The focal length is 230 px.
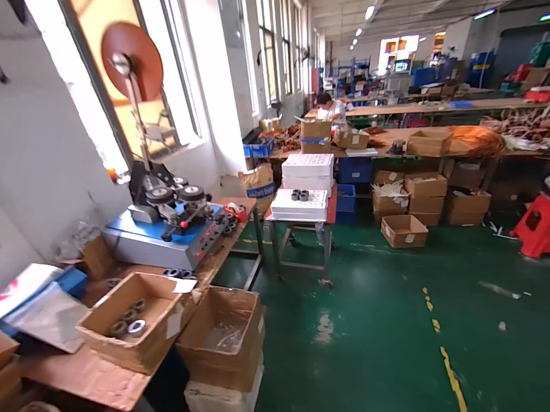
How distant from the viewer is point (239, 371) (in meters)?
1.039

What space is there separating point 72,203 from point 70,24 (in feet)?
3.467

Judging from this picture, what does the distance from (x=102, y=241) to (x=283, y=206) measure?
1106mm

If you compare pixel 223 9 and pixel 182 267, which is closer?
pixel 182 267

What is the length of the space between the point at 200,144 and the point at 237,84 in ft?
2.445

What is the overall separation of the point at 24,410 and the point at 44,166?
1107 millimetres

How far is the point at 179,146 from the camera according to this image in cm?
237.5

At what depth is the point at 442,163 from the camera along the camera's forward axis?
91.63 inches

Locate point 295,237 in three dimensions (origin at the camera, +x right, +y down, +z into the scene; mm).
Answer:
(214, 333, 2443)

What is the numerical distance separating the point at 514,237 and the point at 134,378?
2.950 m

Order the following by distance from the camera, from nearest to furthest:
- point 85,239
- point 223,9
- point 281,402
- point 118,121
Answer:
point 85,239, point 281,402, point 118,121, point 223,9

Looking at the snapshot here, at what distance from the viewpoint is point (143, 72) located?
1.079 m

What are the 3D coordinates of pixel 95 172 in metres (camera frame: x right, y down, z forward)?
(-1.149, -0.215, 1.480)

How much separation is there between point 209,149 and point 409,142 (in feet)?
7.176

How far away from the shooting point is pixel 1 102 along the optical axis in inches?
41.61

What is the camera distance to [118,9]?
1637 mm

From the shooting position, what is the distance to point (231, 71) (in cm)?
233.1

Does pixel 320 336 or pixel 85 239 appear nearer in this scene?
pixel 85 239

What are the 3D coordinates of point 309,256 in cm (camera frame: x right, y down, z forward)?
(37.4, 54.3, 247.8)

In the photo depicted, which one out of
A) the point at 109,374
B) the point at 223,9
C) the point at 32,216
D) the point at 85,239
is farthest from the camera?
the point at 223,9

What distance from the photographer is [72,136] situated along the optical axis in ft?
4.449

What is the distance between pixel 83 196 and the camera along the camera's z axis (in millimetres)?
1425

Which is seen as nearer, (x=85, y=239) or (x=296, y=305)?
(x=85, y=239)
